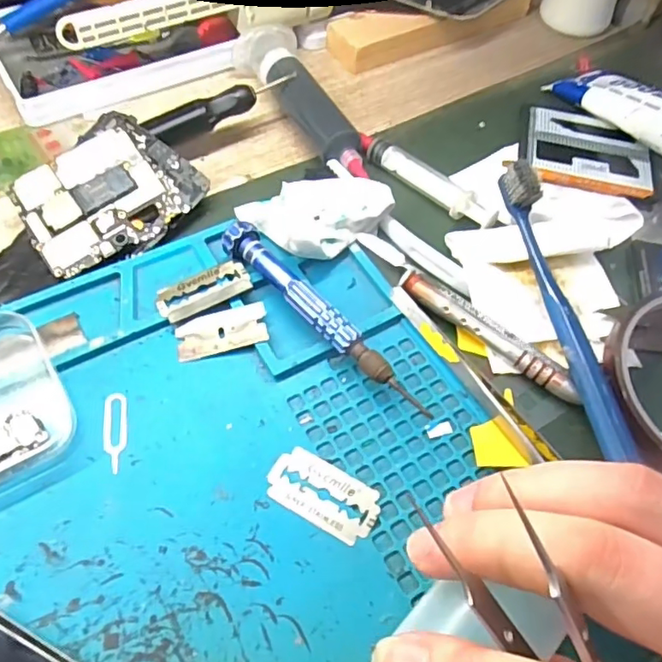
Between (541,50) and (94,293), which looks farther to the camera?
(541,50)

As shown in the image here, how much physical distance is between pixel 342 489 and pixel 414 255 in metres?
0.12

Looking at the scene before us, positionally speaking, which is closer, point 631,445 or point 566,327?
point 631,445

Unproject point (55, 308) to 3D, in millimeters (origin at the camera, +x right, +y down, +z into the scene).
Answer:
(-122, -10, 245)

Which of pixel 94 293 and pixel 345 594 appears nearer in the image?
pixel 345 594

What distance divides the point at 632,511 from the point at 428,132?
253 mm

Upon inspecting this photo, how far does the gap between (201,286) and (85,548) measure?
11.5 cm

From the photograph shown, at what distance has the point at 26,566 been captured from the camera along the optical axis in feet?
0.63

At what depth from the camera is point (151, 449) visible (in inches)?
8.54

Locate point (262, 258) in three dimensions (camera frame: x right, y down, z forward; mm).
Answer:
(-31, -33, 253)

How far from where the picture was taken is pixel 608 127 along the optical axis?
327 millimetres

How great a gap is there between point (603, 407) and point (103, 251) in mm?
229

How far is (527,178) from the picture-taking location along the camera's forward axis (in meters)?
0.27

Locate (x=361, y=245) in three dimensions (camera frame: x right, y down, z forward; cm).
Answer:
(1.5, -4.2, 27.2)

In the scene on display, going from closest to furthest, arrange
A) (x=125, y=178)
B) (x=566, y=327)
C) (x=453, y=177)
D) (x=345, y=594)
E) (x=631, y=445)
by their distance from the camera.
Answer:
(x=345, y=594) < (x=631, y=445) < (x=566, y=327) < (x=125, y=178) < (x=453, y=177)

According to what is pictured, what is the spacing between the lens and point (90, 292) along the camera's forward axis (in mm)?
251

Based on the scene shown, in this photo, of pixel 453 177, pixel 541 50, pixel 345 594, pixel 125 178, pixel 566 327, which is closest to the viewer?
pixel 345 594

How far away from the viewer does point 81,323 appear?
244 mm

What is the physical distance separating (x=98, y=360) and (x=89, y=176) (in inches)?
3.72

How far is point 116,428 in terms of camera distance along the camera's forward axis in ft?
0.72

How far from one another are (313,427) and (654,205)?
230 mm

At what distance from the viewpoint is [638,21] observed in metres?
0.39

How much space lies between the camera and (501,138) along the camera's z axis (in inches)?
12.83
